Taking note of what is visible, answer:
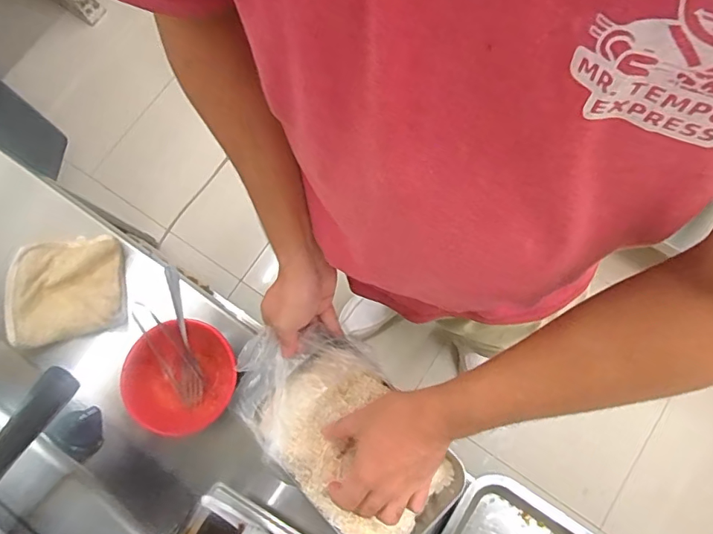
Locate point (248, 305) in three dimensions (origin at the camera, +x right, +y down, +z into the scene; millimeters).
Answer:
(-333, 119, 1487)

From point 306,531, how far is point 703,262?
0.537 metres

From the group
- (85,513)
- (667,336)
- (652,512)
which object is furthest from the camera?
(652,512)

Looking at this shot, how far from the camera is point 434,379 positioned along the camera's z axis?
1406mm

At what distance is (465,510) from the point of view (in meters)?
0.557

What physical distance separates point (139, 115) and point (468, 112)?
158.4 cm

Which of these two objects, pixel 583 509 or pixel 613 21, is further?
pixel 583 509

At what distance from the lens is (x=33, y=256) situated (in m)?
0.607

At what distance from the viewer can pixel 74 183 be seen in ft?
4.720

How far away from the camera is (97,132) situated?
1.514 m

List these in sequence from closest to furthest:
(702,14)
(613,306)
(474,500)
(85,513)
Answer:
(702,14)
(613,306)
(85,513)
(474,500)

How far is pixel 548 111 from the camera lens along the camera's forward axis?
0.204 m

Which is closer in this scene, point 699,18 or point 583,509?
point 699,18

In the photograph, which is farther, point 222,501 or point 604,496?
point 604,496

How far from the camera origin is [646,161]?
20.8 cm

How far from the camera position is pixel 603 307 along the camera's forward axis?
33.8cm

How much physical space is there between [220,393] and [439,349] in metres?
0.959

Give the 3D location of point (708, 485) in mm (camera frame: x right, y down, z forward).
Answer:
(1235, 765, 1681)

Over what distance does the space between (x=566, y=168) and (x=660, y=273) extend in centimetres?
14.9

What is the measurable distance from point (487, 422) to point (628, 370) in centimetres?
12.6

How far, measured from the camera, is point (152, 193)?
1.593 meters

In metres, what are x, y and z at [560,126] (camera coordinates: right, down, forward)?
(0.087, -0.060, 0.204)

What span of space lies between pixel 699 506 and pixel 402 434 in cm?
182.3
